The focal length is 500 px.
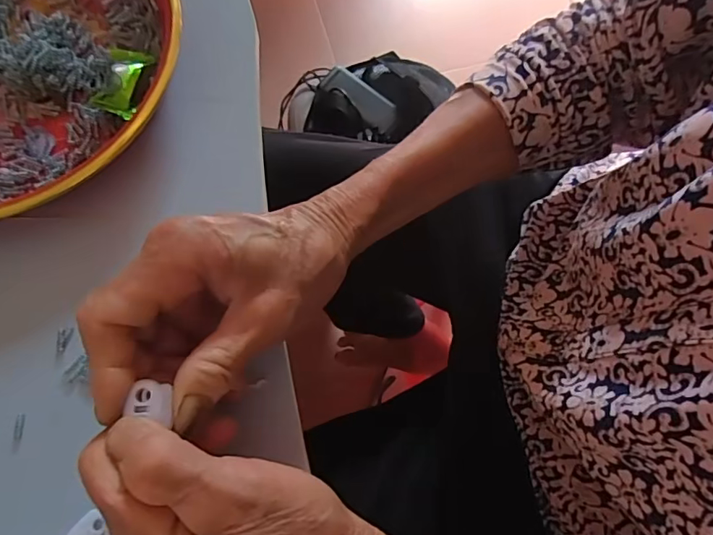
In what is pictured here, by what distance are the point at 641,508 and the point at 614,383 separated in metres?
0.060

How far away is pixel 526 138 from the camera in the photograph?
0.293 meters

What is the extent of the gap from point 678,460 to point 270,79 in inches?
54.24

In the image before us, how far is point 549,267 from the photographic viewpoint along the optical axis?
0.360 m

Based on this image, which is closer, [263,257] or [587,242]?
[263,257]

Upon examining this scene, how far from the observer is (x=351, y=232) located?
0.237 meters

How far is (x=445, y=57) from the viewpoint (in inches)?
64.28

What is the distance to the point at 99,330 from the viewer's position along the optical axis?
0.616 ft

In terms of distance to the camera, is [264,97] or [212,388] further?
[264,97]

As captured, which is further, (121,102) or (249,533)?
(121,102)

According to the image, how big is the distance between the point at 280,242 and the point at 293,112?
646mm

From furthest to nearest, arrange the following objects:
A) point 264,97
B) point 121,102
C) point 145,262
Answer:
point 264,97, point 121,102, point 145,262

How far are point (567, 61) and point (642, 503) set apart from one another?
0.234 meters

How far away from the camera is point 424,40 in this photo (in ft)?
5.291

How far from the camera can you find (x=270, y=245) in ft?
0.698

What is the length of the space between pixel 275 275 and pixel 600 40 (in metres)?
0.228

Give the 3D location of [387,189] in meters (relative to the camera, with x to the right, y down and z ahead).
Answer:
(0.015, -0.039, 0.250)

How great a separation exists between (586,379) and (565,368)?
0.025 m

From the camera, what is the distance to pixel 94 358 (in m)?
0.186

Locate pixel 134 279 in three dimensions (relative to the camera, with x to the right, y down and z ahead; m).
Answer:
(-0.084, 0.005, 0.191)

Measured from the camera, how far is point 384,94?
0.734 m

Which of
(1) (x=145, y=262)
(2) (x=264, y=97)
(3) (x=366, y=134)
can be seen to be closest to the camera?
(1) (x=145, y=262)

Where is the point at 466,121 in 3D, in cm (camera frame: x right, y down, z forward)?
(5.9, -7.9, 27.1)
